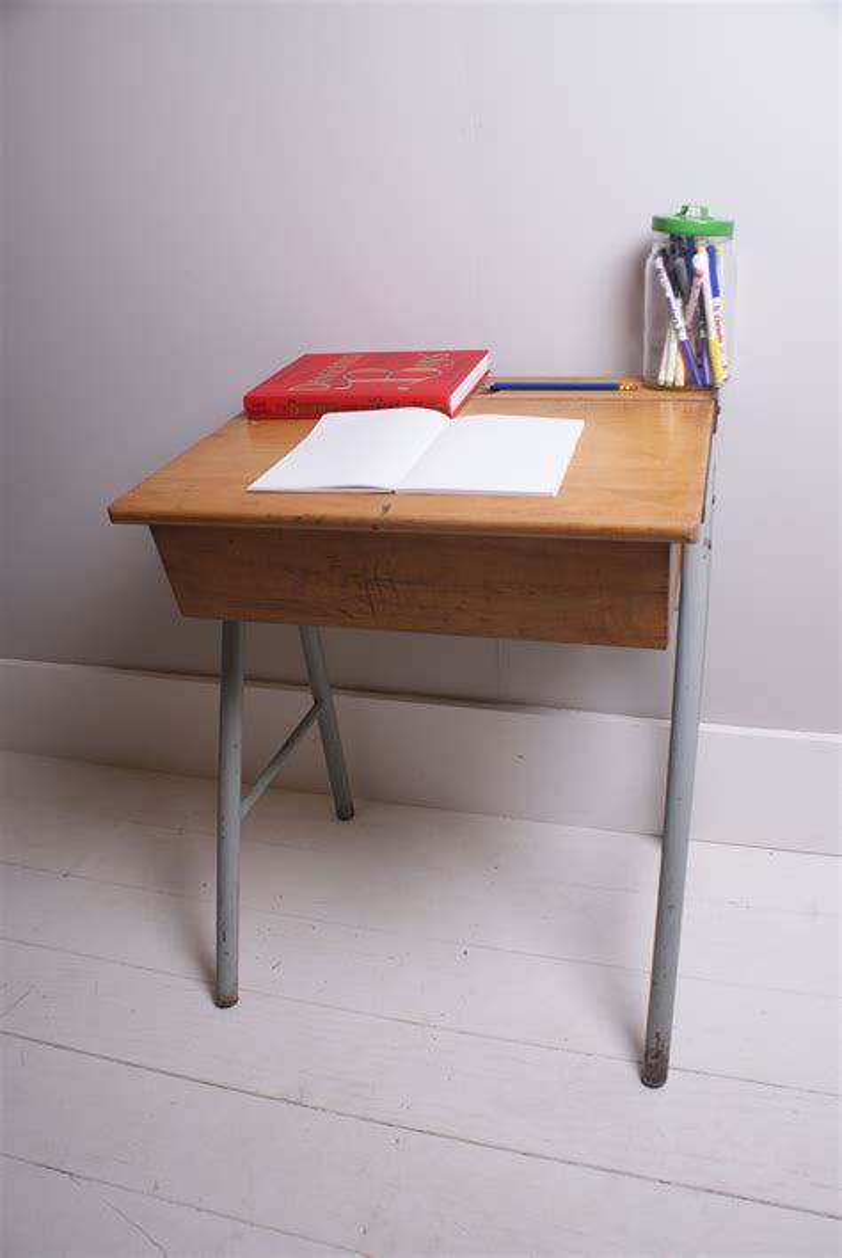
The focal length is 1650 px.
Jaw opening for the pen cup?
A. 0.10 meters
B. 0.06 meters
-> A.
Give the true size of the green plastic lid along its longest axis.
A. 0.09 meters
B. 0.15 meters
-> A.
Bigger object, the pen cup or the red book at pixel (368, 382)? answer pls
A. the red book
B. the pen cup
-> A.
